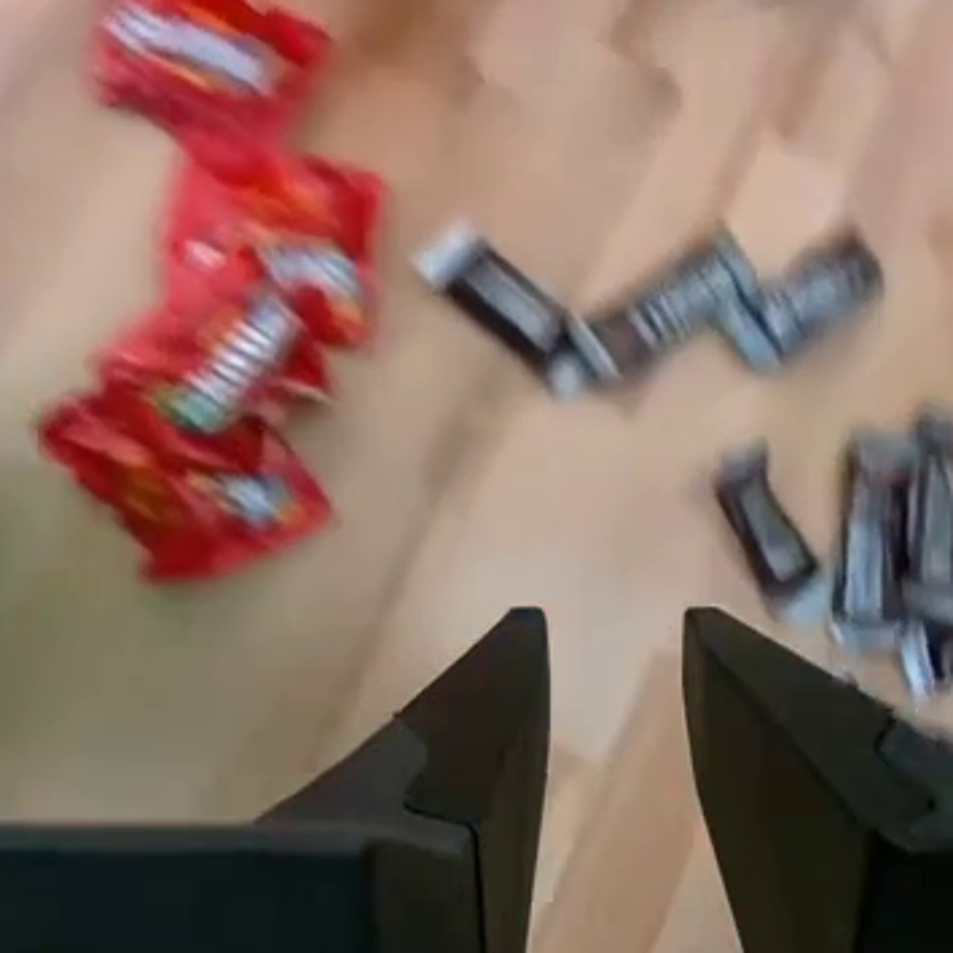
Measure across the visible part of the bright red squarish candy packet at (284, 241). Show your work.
Real span ≈ 7.6 cm
Edge pixels: (171, 213), (371, 264)
Apparent span = √((371 − 171)² + (264 − 213)²) = 206 px
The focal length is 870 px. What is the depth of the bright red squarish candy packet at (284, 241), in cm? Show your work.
Distance from the camera = focal length × real span / apparent span = 870 × 7.6 / 206 = 32.1 cm
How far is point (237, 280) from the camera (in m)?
0.313
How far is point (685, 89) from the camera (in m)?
0.389
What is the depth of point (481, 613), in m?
0.327
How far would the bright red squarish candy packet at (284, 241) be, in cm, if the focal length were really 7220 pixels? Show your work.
Distance from the camera = focal length × real span / apparent span = 7220 × 7.6 / 206 = 266.4 cm
